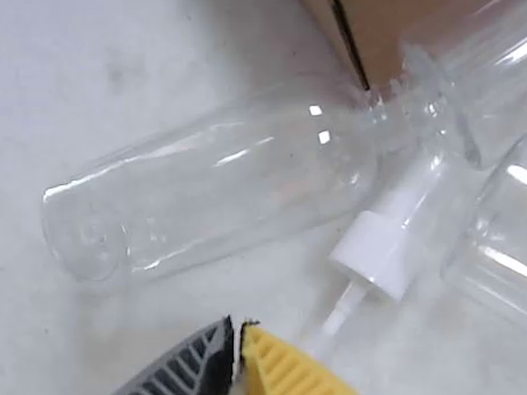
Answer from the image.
Query: Pick the farther one: the bottle located at (282, 161) or the box located at (364, 13).
Result: the bottle
Query: Okay, and how long is the bottle located at (282, 161)?
Result: 12.4 cm
